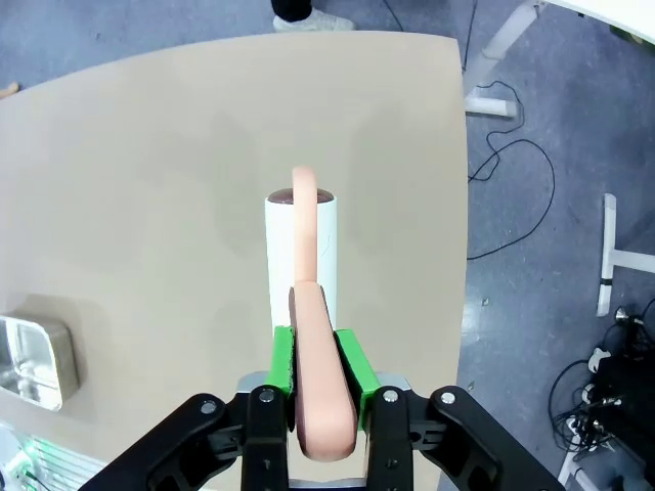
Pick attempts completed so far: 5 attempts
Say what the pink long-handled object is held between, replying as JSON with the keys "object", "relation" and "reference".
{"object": "pink long-handled object", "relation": "between", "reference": "green gripper fingers"}
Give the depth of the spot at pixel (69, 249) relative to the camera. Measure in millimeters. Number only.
422
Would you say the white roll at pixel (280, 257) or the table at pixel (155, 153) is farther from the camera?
table
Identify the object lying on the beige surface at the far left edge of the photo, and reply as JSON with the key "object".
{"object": "metal tray"}
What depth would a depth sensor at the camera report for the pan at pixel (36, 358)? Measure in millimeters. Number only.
441
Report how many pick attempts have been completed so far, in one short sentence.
So far, 5 pick attempts have been completed.
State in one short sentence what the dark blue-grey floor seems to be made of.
The floor seems to be made of smooth coated concrete.
